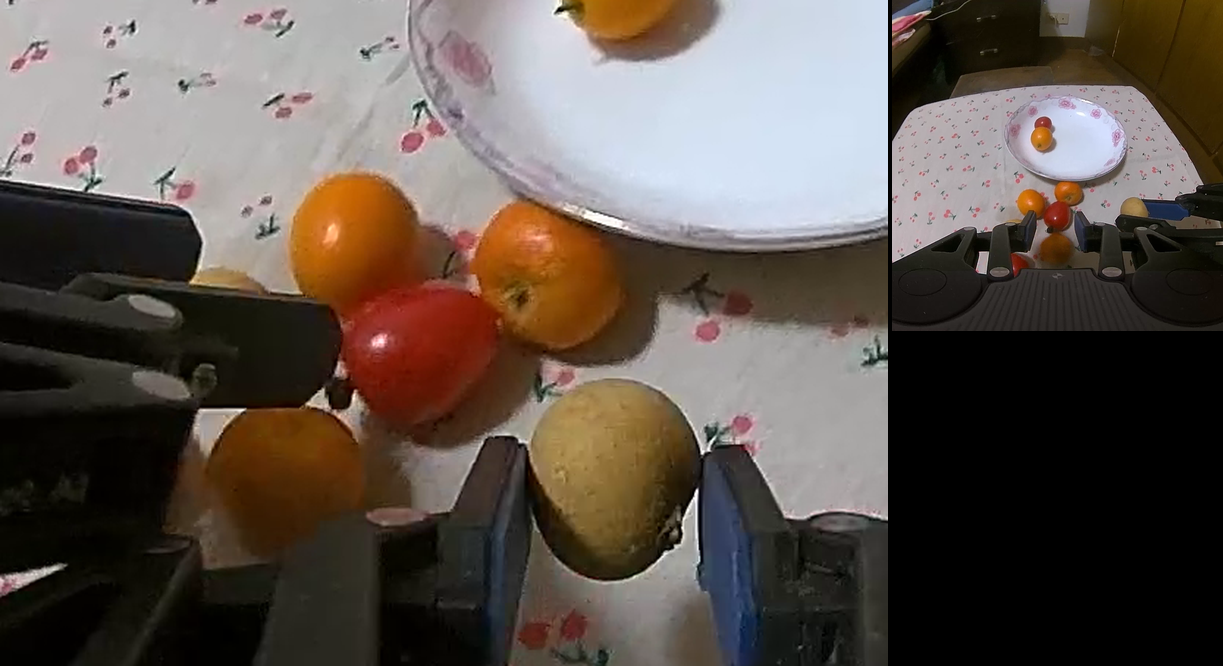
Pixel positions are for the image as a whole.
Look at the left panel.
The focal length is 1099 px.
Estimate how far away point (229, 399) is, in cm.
15.8
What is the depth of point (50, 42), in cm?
34.8
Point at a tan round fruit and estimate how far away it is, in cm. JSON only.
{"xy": [615, 480], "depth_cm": 13.5}
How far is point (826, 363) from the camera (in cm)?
24.0
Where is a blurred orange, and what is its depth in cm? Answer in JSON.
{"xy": [285, 480], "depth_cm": 21.2}
